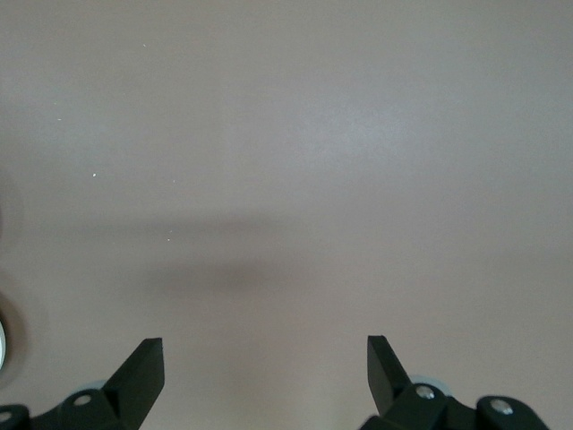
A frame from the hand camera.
Q: Give me the range from the camera to pixel (366,73). In cm, please. Format: JSON
A: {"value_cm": 53.2}
Q: Report the depth value at pixel (389,97). In cm, please. Format: JSON
A: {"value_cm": 53.7}
Q: I want to know how far pixel (91,400) is from the camera. In cm, please. Format: JSON
A: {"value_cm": 10.2}
